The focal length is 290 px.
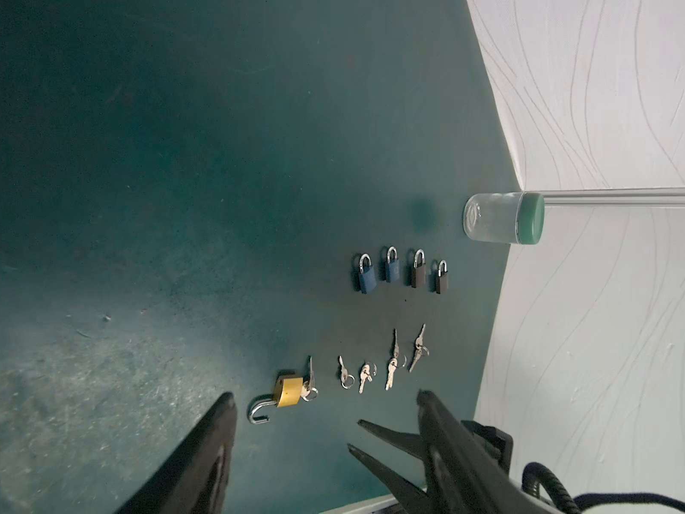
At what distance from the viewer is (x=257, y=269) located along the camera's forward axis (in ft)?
0.78

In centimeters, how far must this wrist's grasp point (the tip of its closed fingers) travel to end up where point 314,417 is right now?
24.6

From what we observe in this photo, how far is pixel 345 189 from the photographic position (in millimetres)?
307

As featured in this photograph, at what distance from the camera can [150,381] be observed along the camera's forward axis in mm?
188

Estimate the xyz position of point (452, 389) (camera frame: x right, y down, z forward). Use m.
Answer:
(0.222, 0.251, 0.613)

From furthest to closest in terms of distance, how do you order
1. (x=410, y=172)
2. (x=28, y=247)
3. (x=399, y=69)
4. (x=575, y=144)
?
(x=575, y=144) → (x=410, y=172) → (x=399, y=69) → (x=28, y=247)

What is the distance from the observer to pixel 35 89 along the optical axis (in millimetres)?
131

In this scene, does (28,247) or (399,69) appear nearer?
(28,247)

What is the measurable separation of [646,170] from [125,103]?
3.190 feet

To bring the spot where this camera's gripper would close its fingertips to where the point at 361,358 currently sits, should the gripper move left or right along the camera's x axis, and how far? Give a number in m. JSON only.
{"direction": "right", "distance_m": 0.028}

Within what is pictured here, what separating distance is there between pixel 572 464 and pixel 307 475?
2.145 ft

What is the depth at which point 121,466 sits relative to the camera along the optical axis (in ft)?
0.59

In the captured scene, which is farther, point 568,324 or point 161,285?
point 568,324

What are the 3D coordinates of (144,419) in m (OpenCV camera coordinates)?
(-0.133, 0.101, 0.188)

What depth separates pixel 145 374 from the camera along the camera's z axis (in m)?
0.18

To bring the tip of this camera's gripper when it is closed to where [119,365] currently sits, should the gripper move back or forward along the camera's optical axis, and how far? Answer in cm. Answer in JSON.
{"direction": "forward", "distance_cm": 7.8}

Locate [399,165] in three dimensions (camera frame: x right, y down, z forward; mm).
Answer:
(73, -113, 379)

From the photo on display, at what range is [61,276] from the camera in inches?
5.83

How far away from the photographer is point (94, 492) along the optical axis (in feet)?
0.57

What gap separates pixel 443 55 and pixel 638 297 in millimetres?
683

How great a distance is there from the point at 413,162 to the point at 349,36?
17.1 centimetres

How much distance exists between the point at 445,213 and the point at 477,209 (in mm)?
80

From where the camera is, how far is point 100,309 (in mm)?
162

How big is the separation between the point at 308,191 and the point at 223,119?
0.09m

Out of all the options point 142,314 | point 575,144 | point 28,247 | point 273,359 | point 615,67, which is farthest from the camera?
point 575,144

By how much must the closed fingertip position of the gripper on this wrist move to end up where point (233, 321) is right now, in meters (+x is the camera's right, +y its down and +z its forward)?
(-0.081, 0.000, 0.132)

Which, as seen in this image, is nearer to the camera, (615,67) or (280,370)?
(280,370)
